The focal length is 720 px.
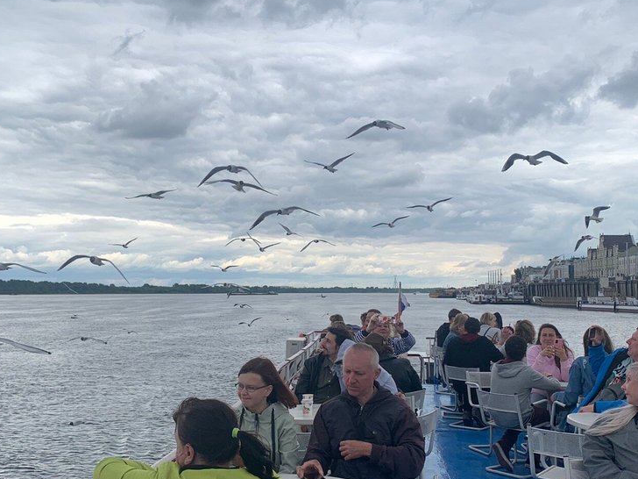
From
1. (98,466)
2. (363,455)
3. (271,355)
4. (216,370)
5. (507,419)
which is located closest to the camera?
(98,466)

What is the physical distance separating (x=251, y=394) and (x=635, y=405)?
213 centimetres

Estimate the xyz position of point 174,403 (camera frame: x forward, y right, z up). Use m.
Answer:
(26.36, -5.34, -6.09)

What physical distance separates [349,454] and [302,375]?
310 cm

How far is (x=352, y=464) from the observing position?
400cm

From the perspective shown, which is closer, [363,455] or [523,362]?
[363,455]

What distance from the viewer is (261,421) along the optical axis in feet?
14.0

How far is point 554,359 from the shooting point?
8.26 m

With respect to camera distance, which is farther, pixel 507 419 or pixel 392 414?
pixel 507 419

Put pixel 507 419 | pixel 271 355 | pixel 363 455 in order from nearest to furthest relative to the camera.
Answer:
pixel 363 455, pixel 507 419, pixel 271 355

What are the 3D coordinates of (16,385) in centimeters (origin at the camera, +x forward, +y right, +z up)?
(3295, -1417, -685)

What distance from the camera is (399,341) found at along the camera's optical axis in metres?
10.3

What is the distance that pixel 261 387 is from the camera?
4164 mm

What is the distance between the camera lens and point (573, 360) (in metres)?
7.86

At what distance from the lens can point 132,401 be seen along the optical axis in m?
26.9

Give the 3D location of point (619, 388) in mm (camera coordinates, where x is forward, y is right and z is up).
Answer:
(6312, 2547, -1274)

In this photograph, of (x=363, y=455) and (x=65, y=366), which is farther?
(x=65, y=366)

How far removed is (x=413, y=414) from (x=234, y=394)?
24.4 metres

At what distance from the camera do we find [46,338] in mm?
60203

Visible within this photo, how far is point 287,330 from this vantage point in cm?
6733

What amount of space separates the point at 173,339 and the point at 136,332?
10.2 metres

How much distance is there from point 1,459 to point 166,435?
4.42 meters

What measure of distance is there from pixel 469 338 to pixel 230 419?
7043mm
